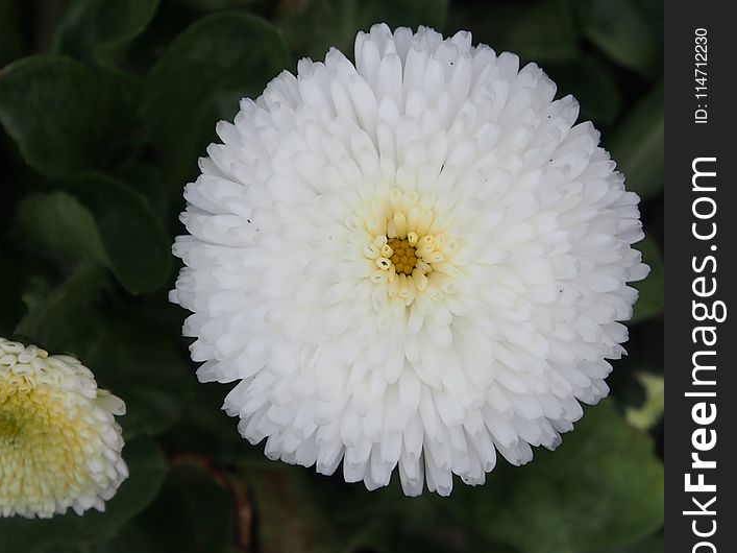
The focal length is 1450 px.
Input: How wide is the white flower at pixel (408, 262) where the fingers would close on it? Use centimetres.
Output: Somewhere near 4.2 cm.
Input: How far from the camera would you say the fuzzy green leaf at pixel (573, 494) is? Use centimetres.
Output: It's roughly 16.8 cm from the lens.
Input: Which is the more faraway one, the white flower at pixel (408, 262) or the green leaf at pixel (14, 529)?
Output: The green leaf is the more distant one.
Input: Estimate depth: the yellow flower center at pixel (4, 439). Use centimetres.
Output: 14.0 cm from the camera.
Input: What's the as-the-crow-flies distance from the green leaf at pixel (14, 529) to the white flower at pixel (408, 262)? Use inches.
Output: 2.1 in
